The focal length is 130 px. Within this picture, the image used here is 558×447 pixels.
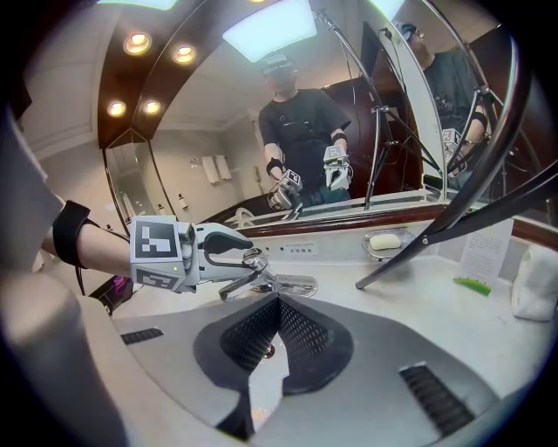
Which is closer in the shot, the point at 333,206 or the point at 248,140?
the point at 333,206

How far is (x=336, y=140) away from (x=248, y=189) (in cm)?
163.2

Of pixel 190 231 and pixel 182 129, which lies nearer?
pixel 190 231

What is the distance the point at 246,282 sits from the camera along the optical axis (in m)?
0.270

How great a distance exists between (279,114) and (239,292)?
0.964 m

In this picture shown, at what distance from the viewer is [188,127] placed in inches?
51.07

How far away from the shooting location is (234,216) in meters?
1.751

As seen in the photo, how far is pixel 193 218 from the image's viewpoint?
140.9cm

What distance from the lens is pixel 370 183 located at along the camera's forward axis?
0.352 metres

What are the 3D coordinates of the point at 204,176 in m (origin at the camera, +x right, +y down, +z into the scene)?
(-0.989, -0.642, 1.526)

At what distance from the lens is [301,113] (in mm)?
661

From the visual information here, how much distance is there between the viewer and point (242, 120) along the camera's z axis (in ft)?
5.257

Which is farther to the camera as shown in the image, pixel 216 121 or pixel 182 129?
pixel 216 121

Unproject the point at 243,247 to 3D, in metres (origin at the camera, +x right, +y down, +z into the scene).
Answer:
(-0.074, 0.044, 0.259)

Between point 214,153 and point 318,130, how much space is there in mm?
1603

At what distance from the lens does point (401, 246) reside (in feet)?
0.609

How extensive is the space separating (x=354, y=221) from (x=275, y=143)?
714 millimetres

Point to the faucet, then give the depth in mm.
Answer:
[288,284], 318 mm
